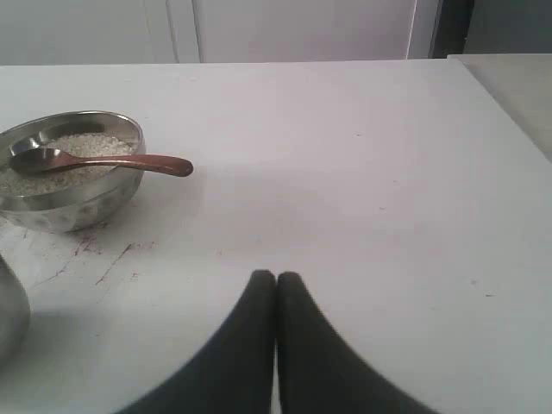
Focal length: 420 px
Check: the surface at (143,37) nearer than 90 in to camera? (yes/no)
Yes.

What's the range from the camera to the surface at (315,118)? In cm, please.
55.5 cm.

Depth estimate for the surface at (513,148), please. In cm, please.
48.0 cm.

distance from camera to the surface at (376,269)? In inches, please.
13.5 in.

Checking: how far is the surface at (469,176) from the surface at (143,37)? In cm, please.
95.4 cm.

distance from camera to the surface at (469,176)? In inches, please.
17.3 in.

